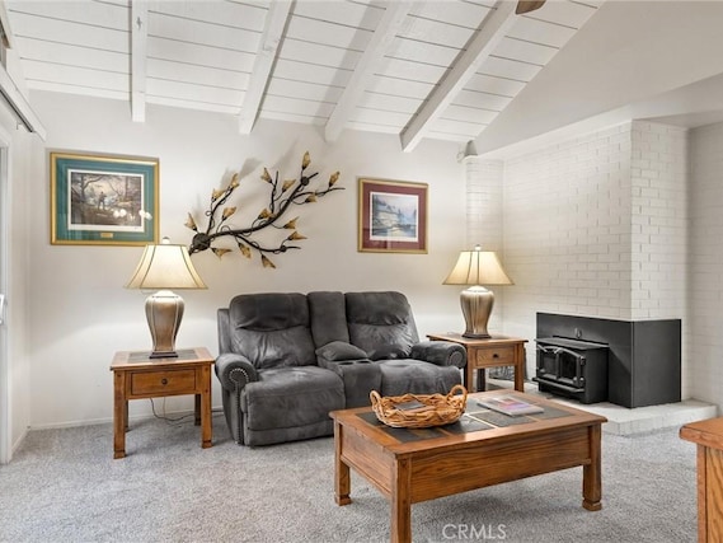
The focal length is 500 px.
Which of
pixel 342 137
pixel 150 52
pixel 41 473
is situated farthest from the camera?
pixel 342 137

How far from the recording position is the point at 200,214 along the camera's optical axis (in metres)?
3.99

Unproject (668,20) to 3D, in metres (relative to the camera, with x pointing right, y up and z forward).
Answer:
(1.97, 1.61, 3.28)

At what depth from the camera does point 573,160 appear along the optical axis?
4378mm

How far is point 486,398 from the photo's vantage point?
276cm

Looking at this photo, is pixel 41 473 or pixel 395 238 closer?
pixel 41 473

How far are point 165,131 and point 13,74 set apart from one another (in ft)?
3.42

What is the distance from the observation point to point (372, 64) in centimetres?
362

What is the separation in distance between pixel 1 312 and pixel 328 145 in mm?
2780

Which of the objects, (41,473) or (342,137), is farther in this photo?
(342,137)

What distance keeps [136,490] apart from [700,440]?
2.48 meters

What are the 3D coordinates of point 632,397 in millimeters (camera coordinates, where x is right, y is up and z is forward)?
(2031, -945, 3826)

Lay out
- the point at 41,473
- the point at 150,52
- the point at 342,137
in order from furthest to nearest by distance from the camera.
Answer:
the point at 342,137 → the point at 150,52 → the point at 41,473

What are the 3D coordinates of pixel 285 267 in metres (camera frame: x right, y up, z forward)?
(-0.66, 0.03, 4.28)

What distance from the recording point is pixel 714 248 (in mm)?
3933

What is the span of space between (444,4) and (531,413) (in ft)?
8.86

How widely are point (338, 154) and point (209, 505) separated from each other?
3.08 metres

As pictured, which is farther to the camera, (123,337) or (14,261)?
(123,337)

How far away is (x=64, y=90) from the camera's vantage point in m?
3.58

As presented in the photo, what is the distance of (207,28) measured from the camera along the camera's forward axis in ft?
10.7

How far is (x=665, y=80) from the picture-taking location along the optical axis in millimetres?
3264

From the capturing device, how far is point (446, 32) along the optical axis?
12.0 ft

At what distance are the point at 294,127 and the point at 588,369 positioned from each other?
3125 millimetres
